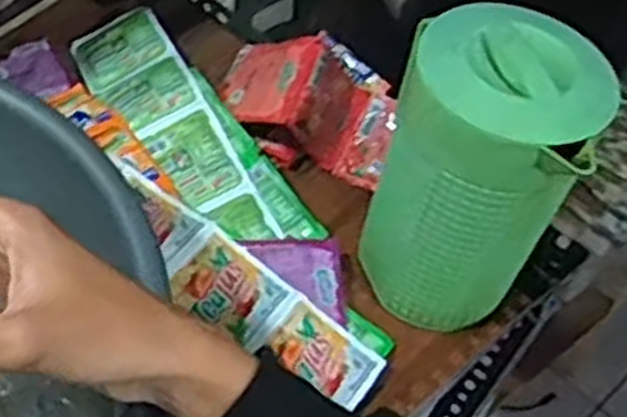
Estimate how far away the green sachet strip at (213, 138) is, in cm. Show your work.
Edges: (107, 24), (280, 240)
Physical size ≈ 20.4 cm
Size in the image = √((280 - 107)² + (240 - 24)²) = 277 px
Focal length ≈ 940 px
Depth = focal length × physical size / size in the image = 940 × 20.4 / 277 = 69.2 cm
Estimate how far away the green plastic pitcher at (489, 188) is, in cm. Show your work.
Edges: (528, 8), (440, 332)
Physical size ≈ 20.4 cm
Size in the image = √((528 - 440)² + (332 - 8)²) = 336 px
Depth = focal length × physical size / size in the image = 940 × 20.4 / 336 = 57.1 cm
